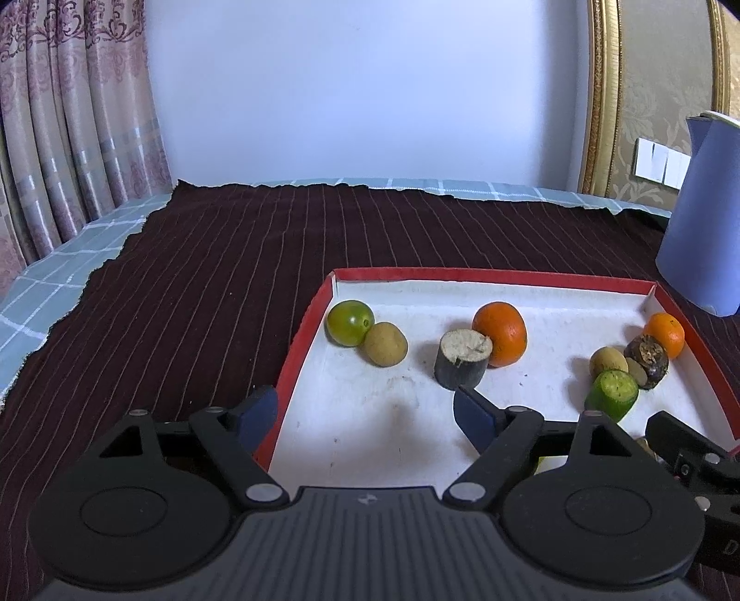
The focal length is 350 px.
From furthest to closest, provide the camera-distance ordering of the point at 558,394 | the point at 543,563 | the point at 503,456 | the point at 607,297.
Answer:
the point at 607,297, the point at 558,394, the point at 503,456, the point at 543,563

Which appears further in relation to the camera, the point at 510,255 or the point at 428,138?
the point at 428,138

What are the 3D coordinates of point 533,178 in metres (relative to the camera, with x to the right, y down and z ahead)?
(0.411, -0.319, 0.742)

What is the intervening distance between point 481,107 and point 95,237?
0.87 meters

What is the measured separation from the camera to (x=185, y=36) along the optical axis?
2.200 feet

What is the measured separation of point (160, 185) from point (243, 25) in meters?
0.61

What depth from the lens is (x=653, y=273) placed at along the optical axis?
32.3 cm

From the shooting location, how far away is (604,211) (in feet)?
1.44

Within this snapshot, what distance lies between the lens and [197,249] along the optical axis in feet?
1.31

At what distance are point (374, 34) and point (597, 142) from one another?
21.73 inches

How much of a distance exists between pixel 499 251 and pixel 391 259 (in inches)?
4.87

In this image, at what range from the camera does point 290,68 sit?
0.71 m

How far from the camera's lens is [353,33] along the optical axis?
0.63 metres

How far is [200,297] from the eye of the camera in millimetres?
315

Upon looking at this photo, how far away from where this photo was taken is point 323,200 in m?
0.50

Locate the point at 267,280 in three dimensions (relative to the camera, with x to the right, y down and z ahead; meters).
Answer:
(-0.098, -0.027, 0.331)

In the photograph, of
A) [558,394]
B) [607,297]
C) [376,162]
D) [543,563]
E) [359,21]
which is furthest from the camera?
[376,162]

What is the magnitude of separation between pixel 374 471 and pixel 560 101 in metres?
0.84

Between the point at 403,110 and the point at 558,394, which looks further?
the point at 403,110

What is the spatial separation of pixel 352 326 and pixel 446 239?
0.664 ft

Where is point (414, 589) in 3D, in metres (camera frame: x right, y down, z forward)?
(0.007, 0.040, 0.037)

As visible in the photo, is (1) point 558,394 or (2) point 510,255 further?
(2) point 510,255

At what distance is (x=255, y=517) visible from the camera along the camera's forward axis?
0.169ft
